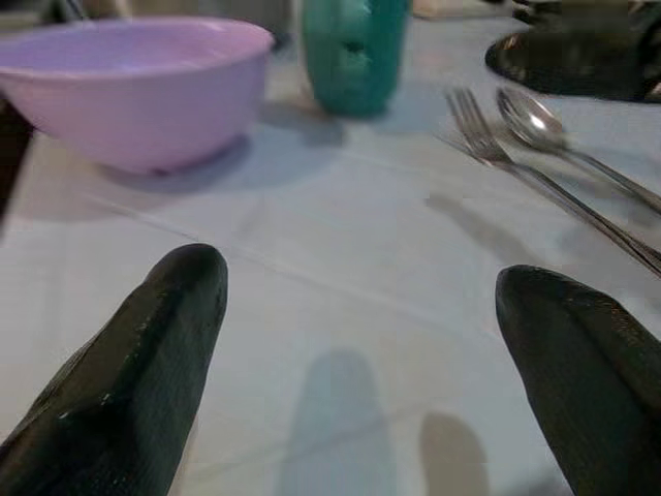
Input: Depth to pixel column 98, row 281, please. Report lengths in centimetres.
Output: 17.9
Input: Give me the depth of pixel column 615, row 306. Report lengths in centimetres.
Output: 7.3
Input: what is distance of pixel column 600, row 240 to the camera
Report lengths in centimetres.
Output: 20.5
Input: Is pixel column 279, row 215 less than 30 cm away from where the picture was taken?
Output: Yes.
